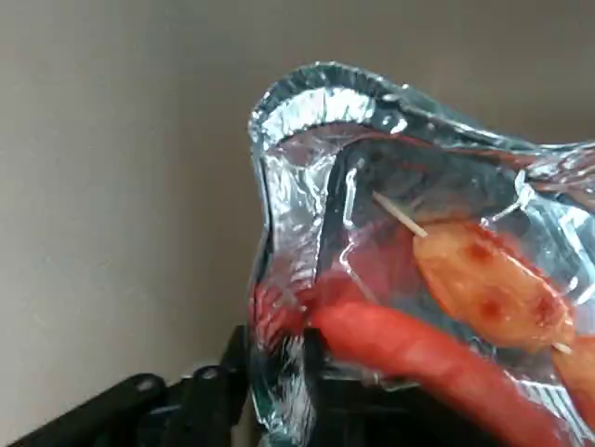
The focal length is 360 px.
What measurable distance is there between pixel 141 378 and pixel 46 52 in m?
0.13

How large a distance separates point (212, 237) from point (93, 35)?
0.09 m

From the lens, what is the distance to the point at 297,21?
0.446 ft

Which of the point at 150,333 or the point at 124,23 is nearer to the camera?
the point at 124,23

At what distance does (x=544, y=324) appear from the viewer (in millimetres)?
129

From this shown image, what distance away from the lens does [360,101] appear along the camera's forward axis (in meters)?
0.13

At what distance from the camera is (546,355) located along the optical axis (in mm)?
130

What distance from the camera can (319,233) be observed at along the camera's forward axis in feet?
0.45

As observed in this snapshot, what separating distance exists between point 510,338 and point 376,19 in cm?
12.9

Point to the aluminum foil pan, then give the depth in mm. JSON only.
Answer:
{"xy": [320, 104], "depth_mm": 131}

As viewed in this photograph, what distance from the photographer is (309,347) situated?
0.13m

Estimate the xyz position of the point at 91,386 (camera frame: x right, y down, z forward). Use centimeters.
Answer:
(-11.0, 8.4, 18.9)

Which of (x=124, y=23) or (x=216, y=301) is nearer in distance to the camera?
(x=124, y=23)

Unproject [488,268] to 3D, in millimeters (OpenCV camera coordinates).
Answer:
(69, 15, 131)

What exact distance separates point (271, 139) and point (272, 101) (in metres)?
0.01

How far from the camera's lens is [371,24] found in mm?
136

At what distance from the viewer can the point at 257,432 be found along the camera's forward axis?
15.4 centimetres

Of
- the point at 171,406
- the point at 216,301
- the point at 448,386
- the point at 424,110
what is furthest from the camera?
the point at 216,301
